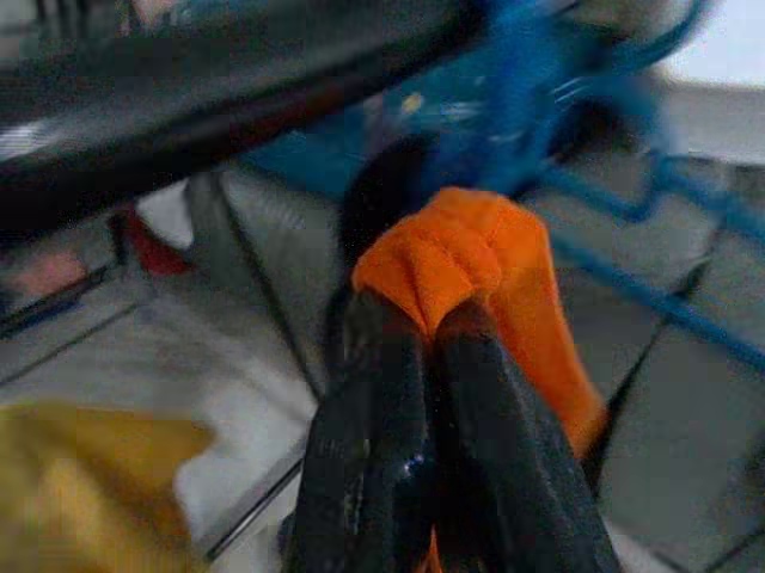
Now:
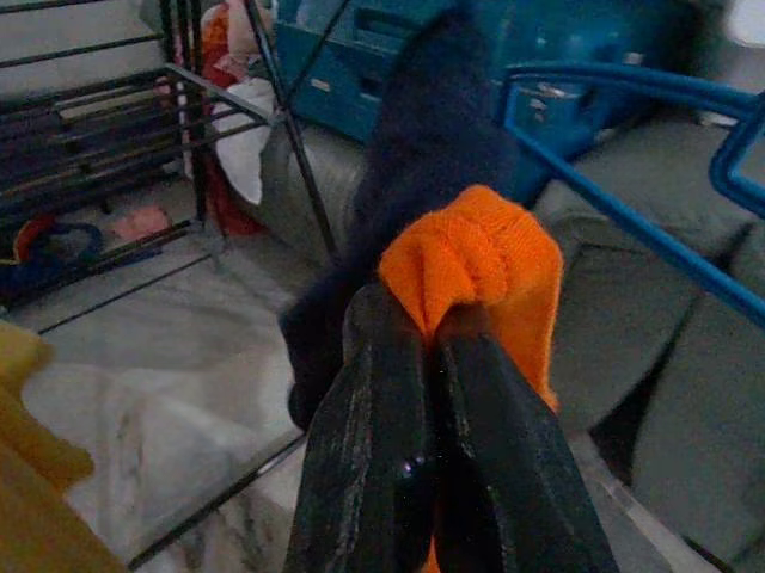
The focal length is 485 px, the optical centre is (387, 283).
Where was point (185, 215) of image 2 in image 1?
[102, 258]
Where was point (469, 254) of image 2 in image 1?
moved
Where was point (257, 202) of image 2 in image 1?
[185, 244]
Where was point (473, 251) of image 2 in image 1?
moved
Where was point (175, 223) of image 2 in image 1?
[91, 270]
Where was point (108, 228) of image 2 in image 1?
[13, 282]
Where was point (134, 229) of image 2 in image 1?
[44, 281]
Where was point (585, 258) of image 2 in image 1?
hidden
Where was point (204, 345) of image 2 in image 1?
[139, 408]
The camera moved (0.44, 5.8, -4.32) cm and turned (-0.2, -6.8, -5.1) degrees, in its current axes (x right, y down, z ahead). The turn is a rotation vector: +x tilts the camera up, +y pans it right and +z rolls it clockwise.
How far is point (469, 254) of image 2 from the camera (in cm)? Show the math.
Same point in image 1: it moved, so can't triangulate
Estimated depth ≈ 8.5 cm
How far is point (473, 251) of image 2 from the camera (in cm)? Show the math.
Same point in image 1: it moved, so can't triangulate
Estimated depth ≈ 8.5 cm
